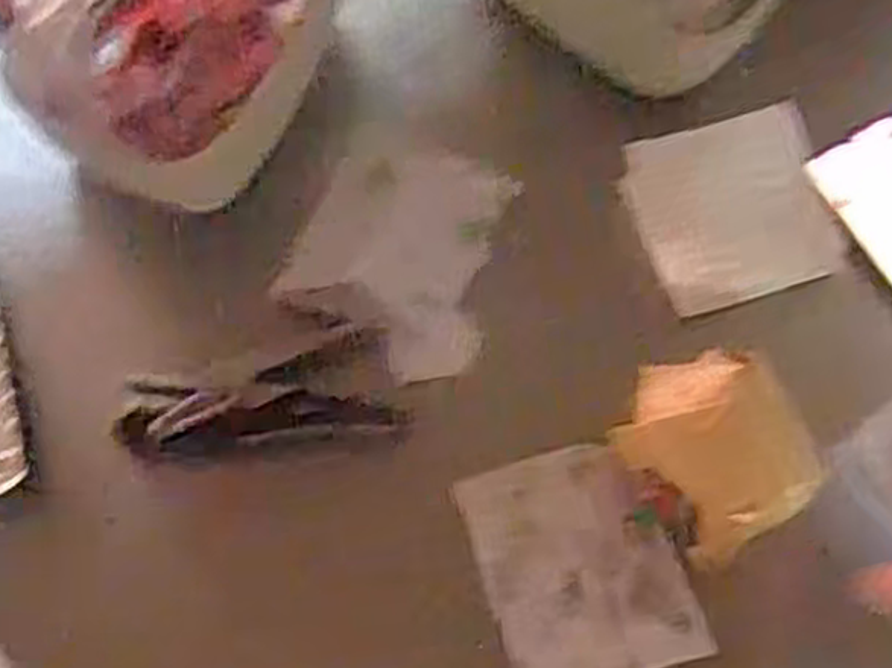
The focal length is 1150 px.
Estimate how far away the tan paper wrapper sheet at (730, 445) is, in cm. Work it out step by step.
Opposite edges: (642, 366), (757, 537)
Physical size: about 11.6 cm
Apparent size = sqrt((757 - 642)^2 + (537 - 366)^2) = 206 px
Depth = focal length * physical size / apparent size = 1150 * 11.6 / 206 = 64.8 cm
